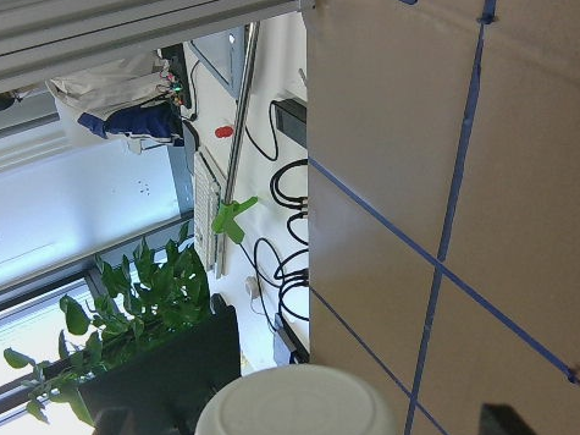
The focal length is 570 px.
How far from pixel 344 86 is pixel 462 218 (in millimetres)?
190

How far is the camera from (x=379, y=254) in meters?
0.683

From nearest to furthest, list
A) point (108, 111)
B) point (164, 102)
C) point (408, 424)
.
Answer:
point (408, 424)
point (108, 111)
point (164, 102)

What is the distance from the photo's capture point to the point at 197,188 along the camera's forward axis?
1.391 meters

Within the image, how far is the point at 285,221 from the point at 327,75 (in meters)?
0.475

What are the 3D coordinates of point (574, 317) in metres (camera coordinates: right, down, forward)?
(0.226, 0.079, 0.464)

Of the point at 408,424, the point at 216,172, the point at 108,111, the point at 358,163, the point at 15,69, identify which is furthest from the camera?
the point at 108,111

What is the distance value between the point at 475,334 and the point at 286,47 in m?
0.482

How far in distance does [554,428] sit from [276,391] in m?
0.466

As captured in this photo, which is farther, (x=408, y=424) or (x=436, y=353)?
(x=408, y=424)

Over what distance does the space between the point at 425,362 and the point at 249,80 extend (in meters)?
0.476

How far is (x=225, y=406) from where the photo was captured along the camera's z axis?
163mm

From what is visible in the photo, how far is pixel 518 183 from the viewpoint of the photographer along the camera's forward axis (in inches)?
18.11

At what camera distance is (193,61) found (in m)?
1.181

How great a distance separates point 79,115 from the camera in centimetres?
151.7

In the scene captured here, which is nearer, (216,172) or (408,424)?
(408,424)

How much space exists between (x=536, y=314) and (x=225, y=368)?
2.624 feet

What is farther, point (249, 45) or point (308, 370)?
point (249, 45)

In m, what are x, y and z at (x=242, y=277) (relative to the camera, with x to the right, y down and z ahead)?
(-0.122, 0.154, 1.442)

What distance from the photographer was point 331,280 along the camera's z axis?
0.823 metres

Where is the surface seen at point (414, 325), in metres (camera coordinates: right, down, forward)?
(0.145, 0.127, 0.675)

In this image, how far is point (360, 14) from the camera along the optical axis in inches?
21.42

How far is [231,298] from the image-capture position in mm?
1614
